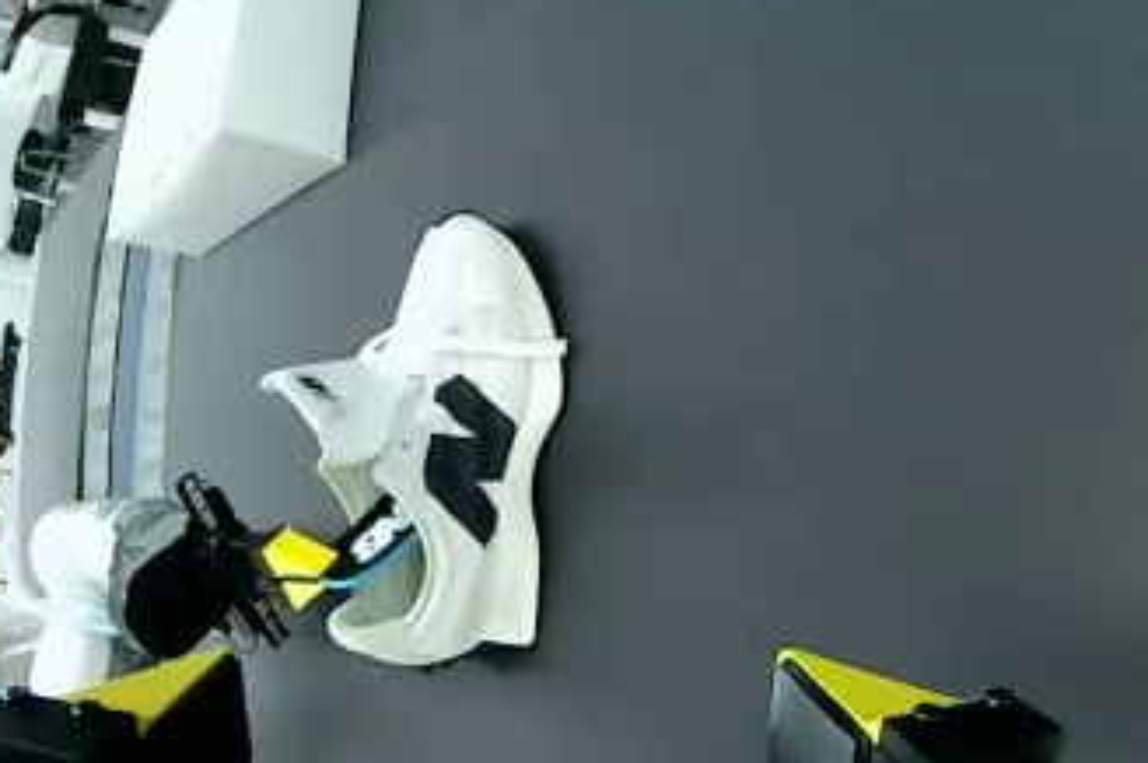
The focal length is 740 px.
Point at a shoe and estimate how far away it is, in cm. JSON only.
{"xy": [432, 425], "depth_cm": 42.6}
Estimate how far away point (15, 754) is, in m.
0.058
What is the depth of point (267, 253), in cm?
78.1
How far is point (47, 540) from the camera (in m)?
0.547
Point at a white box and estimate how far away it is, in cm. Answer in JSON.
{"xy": [236, 120], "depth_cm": 59.1}
